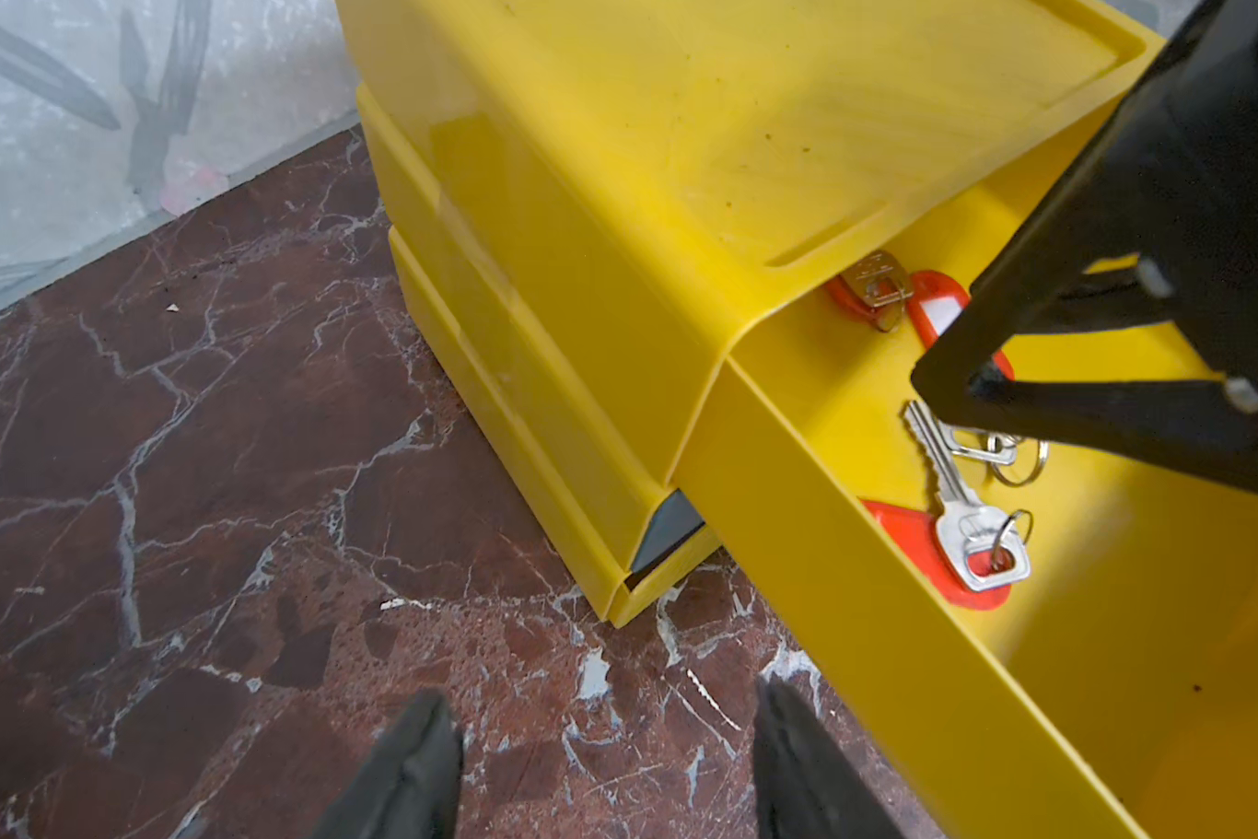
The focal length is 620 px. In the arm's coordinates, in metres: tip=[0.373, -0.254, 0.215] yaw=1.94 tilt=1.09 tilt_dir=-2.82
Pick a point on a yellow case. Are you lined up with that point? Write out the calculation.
Yellow case: at (714, 73)
Where the gripper would land if it went straight down: (559, 793)
Error right in the picture: about 0.026 m
Error up in the picture: about 0.134 m
Picture right, in the arm's axes = (cos(yaw), sin(yaw)) = (cos(1.94), sin(1.94)) = (-0.361, 0.933)
Picture up, in the arm's axes = (-sin(yaw), cos(yaw)) = (-0.933, -0.361)
Move = error right * picture right + error up * picture up = 0.026 * (-0.361, 0.933) + 0.134 * (-0.933, -0.361) = (-0.134, -0.024) m
Target = tip + move = (0.373, -0.254) + (-0.134, -0.024) = (0.239, -0.278) m
Distance to move = sqrt((-0.134)^2 + (-0.024)^2) = 0.136 m
Lined up (within 0.02 m)? 0.136 >= 0.02, so no
